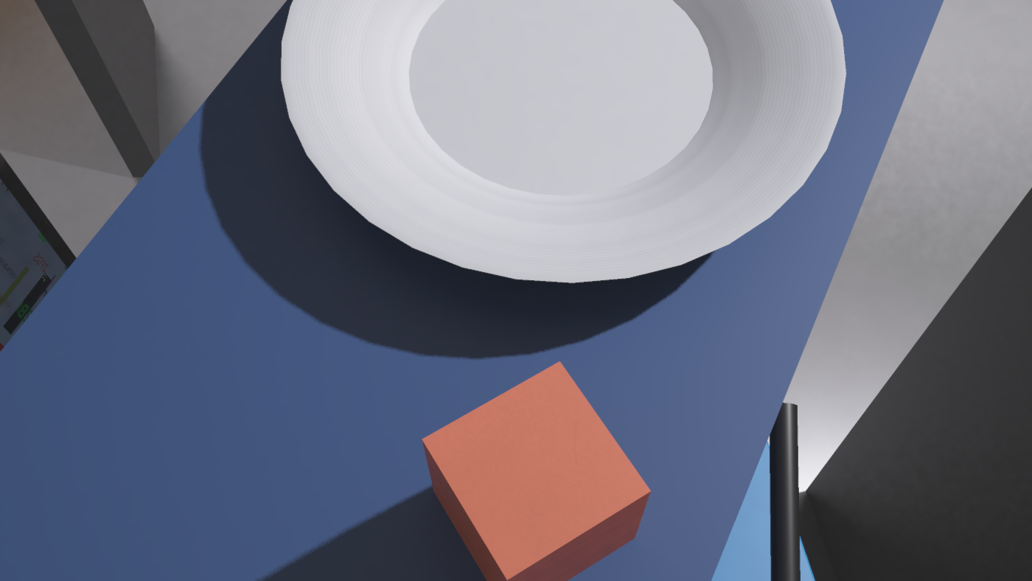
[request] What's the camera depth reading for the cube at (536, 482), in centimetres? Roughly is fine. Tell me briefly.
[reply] In camera coordinates, the cube at (536, 482) has a depth of 21 cm.
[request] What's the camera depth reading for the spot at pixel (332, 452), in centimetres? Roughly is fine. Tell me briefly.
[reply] In camera coordinates, the spot at pixel (332, 452) has a depth of 25 cm.
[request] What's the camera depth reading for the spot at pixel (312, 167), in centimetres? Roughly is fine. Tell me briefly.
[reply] In camera coordinates, the spot at pixel (312, 167) has a depth of 29 cm.
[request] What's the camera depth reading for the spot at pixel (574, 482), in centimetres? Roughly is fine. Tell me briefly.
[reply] In camera coordinates, the spot at pixel (574, 482) has a depth of 21 cm.
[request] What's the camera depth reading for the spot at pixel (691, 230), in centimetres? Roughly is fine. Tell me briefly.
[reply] In camera coordinates, the spot at pixel (691, 230) has a depth of 27 cm.
